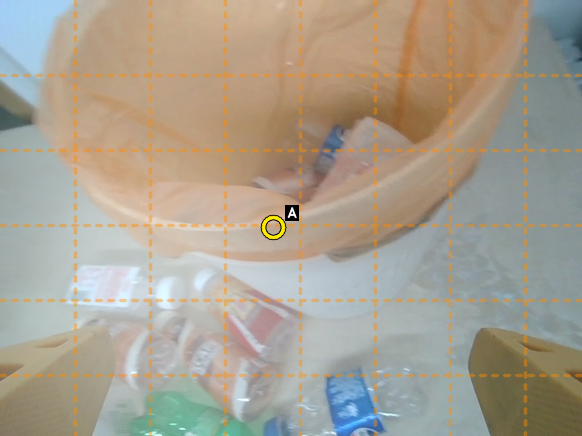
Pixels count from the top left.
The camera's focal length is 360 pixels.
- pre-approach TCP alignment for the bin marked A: Left 0.3 inches, up 0.2 inches.
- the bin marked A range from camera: 5.4 inches.
